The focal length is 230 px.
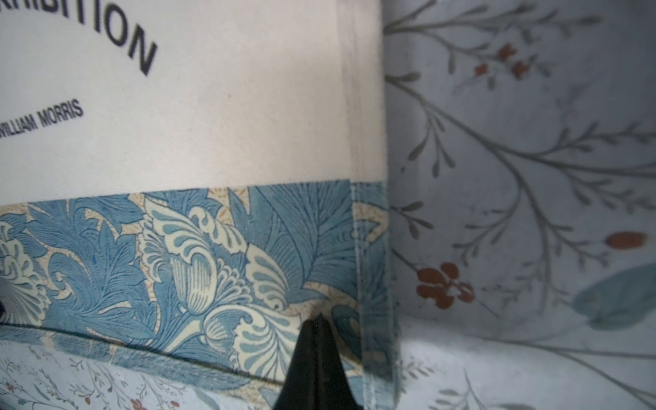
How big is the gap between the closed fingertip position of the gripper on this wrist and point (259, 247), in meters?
0.041

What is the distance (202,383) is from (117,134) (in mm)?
134

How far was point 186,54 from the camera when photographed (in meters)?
0.080

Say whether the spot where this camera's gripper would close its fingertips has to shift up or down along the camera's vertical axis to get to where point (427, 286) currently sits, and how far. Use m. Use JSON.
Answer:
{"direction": "up", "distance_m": 0.021}

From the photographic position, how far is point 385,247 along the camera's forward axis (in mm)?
82

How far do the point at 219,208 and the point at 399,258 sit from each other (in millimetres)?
75

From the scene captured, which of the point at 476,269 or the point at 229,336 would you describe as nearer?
the point at 476,269

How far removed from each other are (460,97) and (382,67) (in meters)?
0.024

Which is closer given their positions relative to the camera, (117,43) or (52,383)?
(117,43)

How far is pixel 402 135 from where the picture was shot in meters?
0.073

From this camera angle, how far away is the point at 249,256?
3.98 inches

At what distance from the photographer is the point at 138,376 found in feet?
0.533

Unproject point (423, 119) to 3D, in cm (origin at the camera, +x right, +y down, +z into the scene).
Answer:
(3.2, -2.3, 7.1)

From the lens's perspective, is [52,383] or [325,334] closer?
[325,334]

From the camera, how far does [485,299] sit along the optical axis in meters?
0.080

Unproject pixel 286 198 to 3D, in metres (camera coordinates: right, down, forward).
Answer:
(-0.012, -0.001, 0.088)

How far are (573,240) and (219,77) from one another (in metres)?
0.121

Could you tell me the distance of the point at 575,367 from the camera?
0.256 feet

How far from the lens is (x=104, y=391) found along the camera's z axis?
7.47 inches

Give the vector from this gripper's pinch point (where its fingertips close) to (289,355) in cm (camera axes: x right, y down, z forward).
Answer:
(-1.4, 1.8, 1.5)

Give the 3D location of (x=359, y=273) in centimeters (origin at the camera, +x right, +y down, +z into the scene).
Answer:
(1.6, 2.6, 8.8)

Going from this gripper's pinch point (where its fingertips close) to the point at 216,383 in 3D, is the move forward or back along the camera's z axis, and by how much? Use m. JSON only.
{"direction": "forward", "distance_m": 0.037}

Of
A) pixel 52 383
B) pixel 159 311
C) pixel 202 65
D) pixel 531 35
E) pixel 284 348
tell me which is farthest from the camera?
pixel 52 383

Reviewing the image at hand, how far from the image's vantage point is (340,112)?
0.242 feet

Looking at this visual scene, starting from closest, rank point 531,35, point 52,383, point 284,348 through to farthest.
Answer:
point 531,35 < point 284,348 < point 52,383
